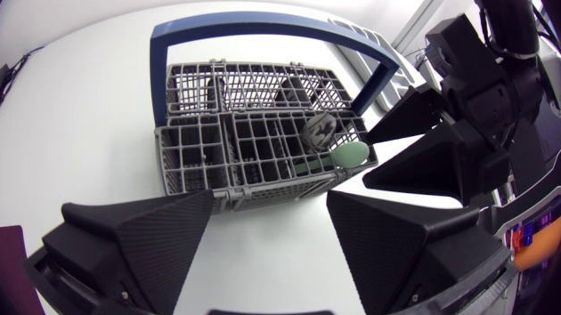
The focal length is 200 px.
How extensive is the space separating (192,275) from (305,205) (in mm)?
186

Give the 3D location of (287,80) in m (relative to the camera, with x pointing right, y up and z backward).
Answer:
(0.009, 0.091, -0.228)

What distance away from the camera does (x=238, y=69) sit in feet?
0.661

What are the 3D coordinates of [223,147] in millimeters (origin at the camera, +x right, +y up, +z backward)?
(-47, 8, -161)

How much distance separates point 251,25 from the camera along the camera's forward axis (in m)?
0.093

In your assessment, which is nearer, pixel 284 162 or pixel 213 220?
pixel 284 162

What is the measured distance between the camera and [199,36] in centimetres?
8.9

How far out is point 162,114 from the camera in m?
0.135

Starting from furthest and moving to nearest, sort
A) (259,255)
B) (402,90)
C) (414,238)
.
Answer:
(402,90)
(259,255)
(414,238)

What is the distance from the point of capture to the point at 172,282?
0.206ft

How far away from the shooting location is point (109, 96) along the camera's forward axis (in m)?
0.251

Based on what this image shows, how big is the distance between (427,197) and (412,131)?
13.16 inches

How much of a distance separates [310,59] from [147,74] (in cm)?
37.7

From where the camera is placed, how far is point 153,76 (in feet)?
0.330

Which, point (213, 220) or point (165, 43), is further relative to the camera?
point (213, 220)

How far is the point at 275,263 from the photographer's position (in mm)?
242

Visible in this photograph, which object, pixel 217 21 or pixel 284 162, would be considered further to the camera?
pixel 284 162

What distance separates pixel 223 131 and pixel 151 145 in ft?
0.528

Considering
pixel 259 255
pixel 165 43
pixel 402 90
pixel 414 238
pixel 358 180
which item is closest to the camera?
pixel 414 238

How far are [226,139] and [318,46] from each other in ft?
1.553

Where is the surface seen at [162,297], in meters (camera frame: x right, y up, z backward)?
(-0.044, -0.056, -0.054)

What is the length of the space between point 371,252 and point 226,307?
22.3cm

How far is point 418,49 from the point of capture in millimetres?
1137
